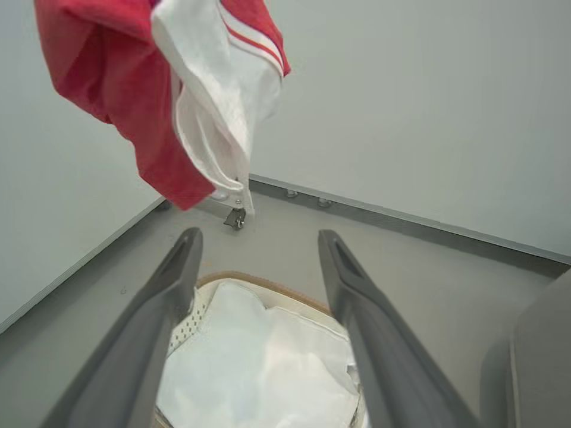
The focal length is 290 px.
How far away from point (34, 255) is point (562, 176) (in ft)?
3.04

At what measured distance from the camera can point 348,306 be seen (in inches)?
3.17

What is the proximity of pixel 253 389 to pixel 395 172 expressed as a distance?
0.49m

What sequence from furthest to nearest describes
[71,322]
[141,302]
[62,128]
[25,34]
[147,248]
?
[147,248] → [71,322] → [62,128] → [25,34] → [141,302]

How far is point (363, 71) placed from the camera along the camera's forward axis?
551mm

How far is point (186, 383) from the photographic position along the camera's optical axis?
0.40 meters

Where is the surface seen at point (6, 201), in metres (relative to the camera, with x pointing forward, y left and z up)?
(0.403, 0.442, 0.019)

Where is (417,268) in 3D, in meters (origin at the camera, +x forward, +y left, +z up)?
(0.666, -0.283, -0.120)

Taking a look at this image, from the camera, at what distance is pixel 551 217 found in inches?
22.58

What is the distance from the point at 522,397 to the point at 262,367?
32.7cm

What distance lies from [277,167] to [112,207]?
1.336 ft

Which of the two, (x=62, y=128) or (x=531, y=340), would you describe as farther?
(x=62, y=128)

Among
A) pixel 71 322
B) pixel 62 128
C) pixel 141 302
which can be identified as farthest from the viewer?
pixel 71 322

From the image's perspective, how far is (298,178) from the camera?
2.481 feet

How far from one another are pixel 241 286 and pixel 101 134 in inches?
15.66

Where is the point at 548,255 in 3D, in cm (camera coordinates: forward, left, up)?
(61.6, -51.4, -8.1)

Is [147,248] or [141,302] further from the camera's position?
[147,248]

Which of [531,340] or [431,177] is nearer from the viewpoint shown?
[531,340]

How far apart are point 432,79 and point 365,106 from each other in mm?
117

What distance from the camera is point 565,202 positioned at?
0.55 meters

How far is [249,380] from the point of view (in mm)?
422

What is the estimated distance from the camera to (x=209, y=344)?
45.5 cm

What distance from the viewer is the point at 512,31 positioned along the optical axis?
0.44m
